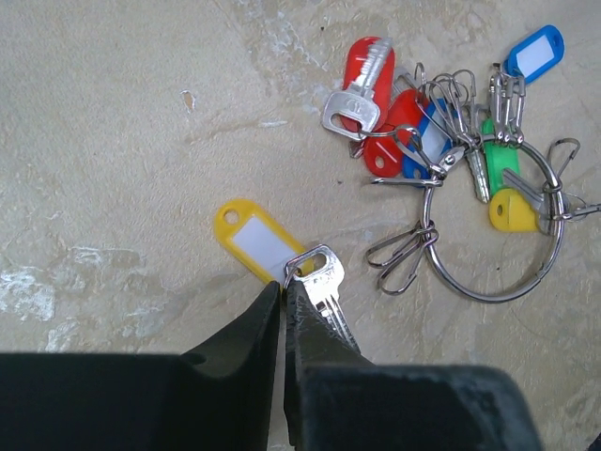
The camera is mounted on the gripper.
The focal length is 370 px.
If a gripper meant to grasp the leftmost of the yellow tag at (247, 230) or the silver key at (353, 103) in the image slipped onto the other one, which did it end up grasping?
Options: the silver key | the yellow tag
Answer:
the silver key
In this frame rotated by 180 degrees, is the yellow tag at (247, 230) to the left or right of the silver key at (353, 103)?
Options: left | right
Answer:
right
